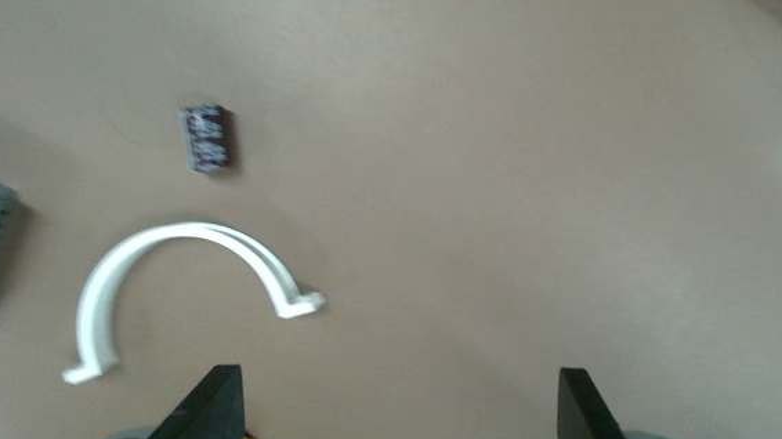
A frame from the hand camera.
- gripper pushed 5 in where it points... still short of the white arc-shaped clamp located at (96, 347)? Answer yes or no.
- Yes
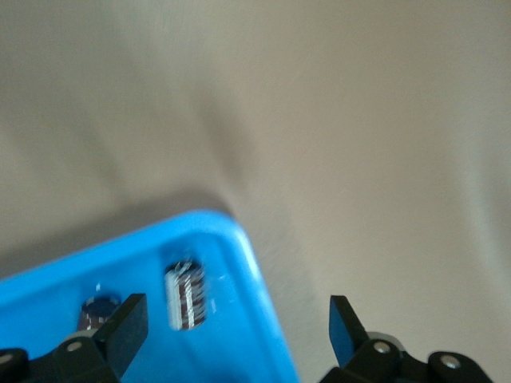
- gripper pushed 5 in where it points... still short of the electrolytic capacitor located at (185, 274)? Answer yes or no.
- No
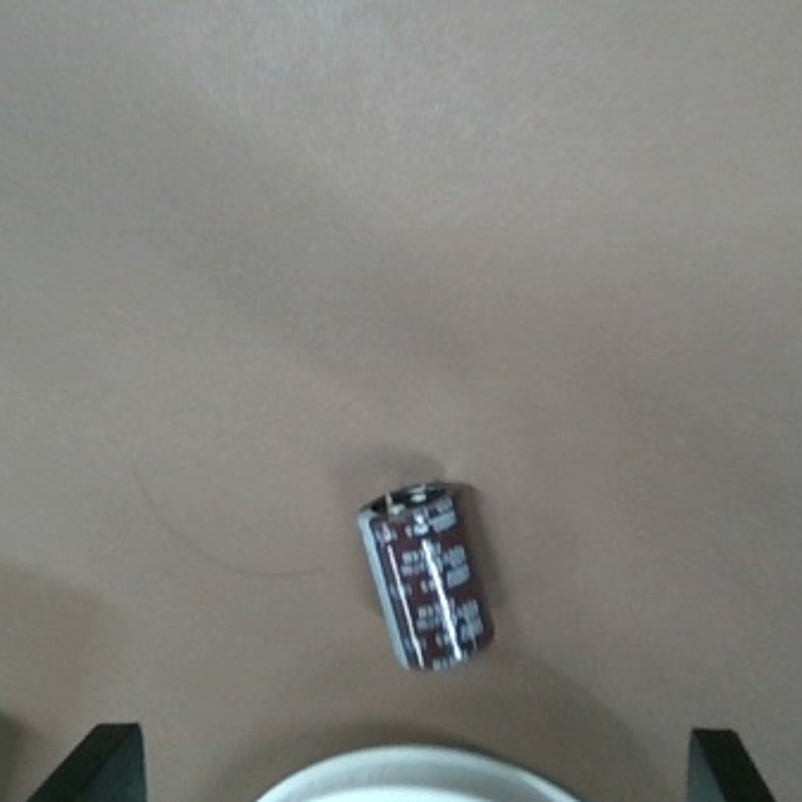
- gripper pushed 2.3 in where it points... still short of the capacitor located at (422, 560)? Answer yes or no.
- Yes
